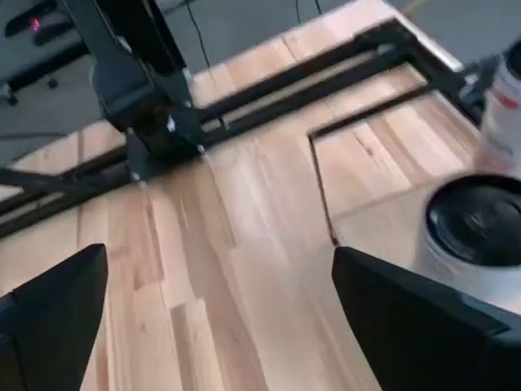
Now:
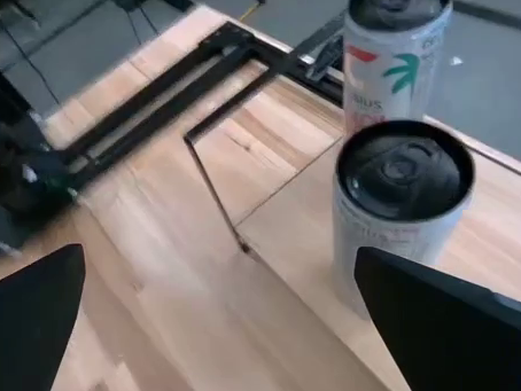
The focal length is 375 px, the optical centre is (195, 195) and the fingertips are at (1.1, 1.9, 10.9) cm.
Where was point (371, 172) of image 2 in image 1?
[457, 214]
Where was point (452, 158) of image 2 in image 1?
out of view
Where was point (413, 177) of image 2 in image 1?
[496, 229]
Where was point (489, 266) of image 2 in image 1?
out of view
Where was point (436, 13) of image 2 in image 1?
out of view
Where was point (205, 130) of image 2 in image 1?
[333, 130]
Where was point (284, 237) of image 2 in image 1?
[374, 242]
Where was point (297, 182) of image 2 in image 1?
[406, 198]
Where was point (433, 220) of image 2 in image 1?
[493, 271]
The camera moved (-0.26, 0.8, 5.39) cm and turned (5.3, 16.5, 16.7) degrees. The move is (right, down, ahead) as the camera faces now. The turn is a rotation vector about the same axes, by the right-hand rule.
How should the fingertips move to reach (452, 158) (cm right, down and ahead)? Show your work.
In image 1: out of view, so can't triangulate
Estimated depth ≈ 15.7 cm
Right of the camera = (x − centre x) × depth ÷ focal length = (452 − 195) × 15.7 ÷ 375 = 10.8 cm
Down from the camera = (y − centre y) × depth ÷ focal length = (158 − 195) × 15.7 ÷ 375 = -1.5 cm
Offset = (right, down, depth) − fingertips = (10.8, -1.5, 15.7) − (1.1, 1.9, 10.9) = (9.7, -3.4, 4.8) cm
Is that point where the fingertips would close? no
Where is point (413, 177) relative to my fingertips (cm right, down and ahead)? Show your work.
In image 1: (496, 229)
Lens distortion: small
Corrected for the turn = (496, 229) rotated by (-5.3, -16.5, -16.7) degrees = (352, 195)
Disparity in x = 352 − 413 = -61 px
Pixels from centre = 352 − 195 = 157 px
Depth = (focal length × move right − pixels from centre × move ahead) ÷ disparity = (375 × (-0.26) − 157 × 5.39) ÷ (-61) = (-97.5 − 846.23) ÷ (-61) = -943.73 ÷ (-61) = 15.5 cm
Right of the camera = (x − centre x) × depth ÷ focal length = (413 − 195) × 15.5 ÷ 375 = 9.0 cm
Down from the camera = (y − centre y) × depth ÷ focal length = (177 − 195) × 15.5 ÷ 375 = -0.7 cm
Offset = (right, down, depth) − fingertips = (9.0, -0.7, 15.5) − (1.1, 1.9, 10.9) = (7.9, -2.6, 4.6) cm
Is that point where the fingertips would close? no
